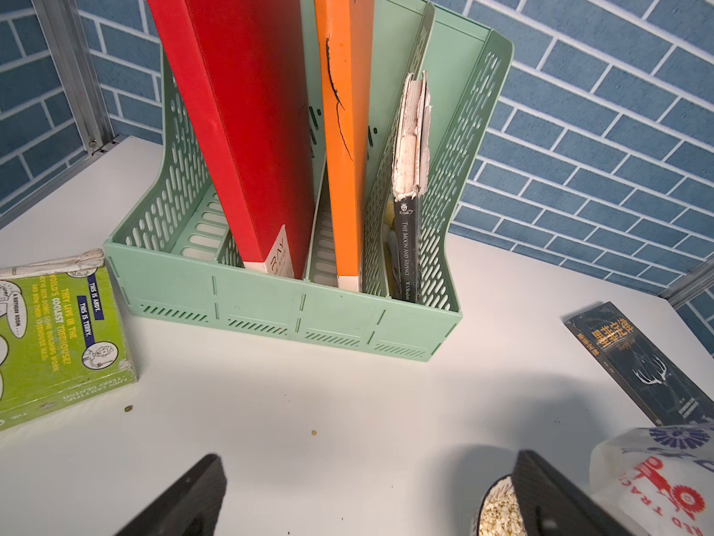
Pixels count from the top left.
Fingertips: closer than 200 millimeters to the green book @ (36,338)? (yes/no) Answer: no
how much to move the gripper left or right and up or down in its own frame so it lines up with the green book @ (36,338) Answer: left 266 millimeters / down 55 millimeters
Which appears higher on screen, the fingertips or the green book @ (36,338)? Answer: the green book @ (36,338)
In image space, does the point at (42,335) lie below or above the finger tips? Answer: above
